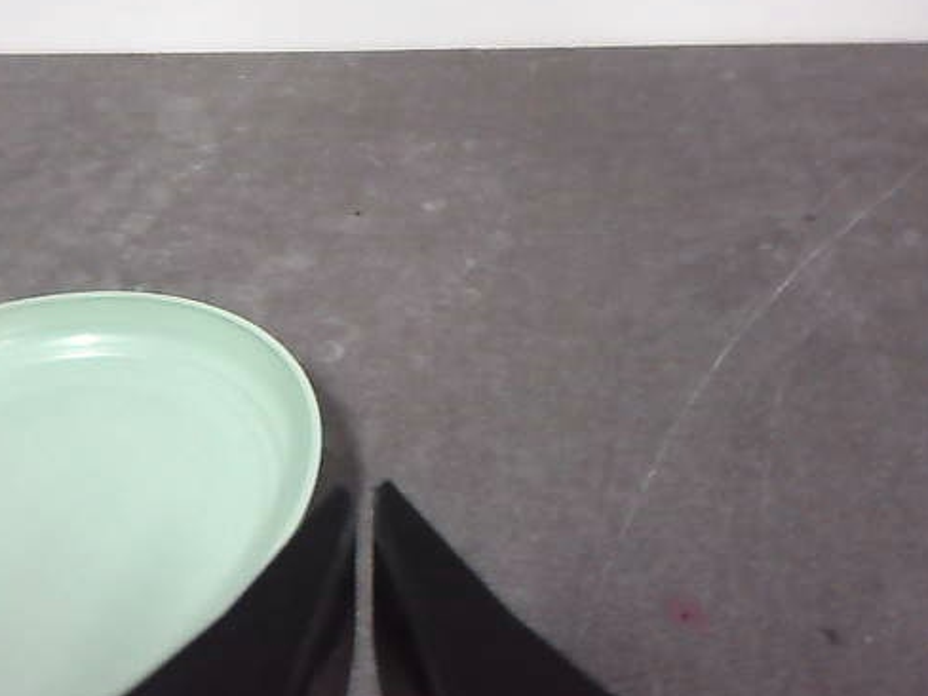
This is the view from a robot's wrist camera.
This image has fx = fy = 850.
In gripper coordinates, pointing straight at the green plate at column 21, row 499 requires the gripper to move down.
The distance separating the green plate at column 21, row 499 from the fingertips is 210 mm.
